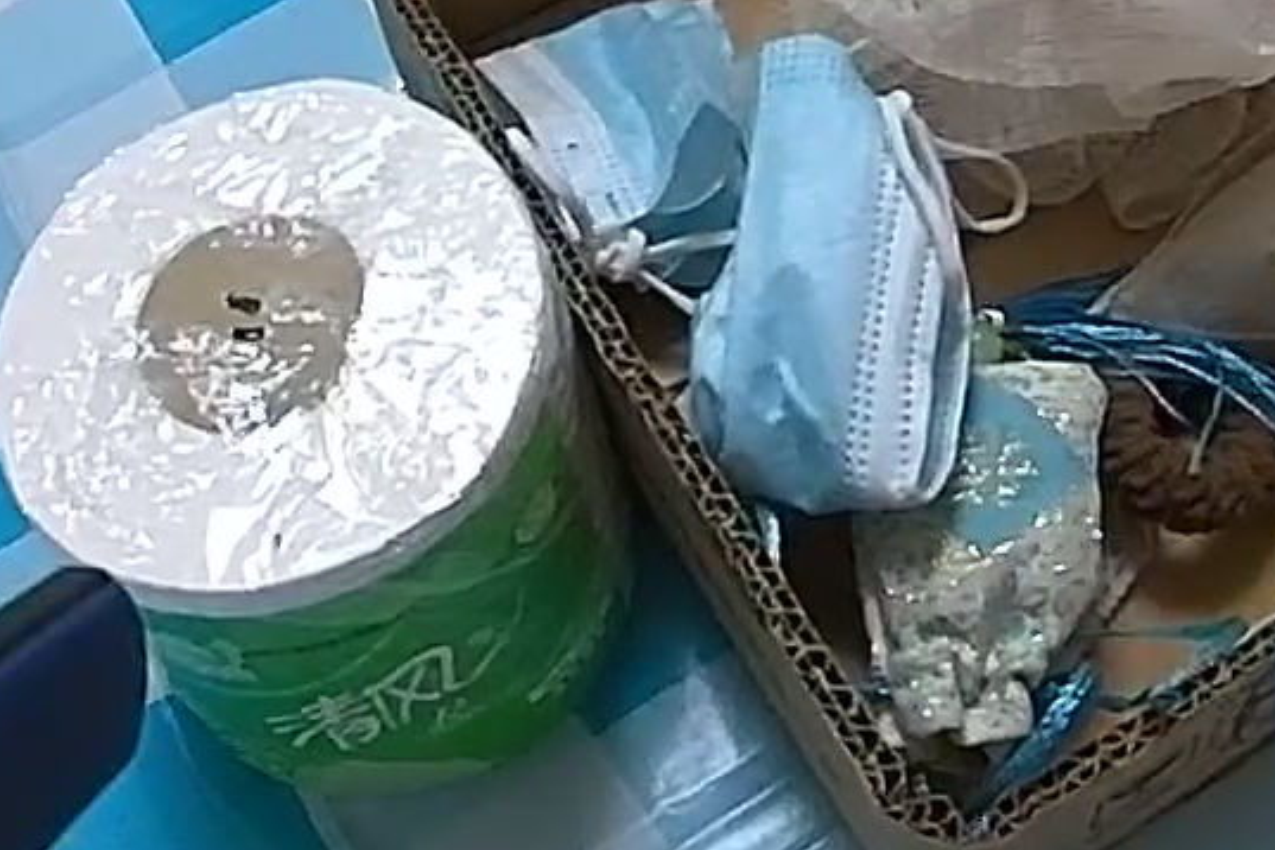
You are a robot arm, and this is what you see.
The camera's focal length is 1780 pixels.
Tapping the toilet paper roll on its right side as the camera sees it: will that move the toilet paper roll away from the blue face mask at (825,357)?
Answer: yes
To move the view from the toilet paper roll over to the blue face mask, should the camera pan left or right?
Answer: right
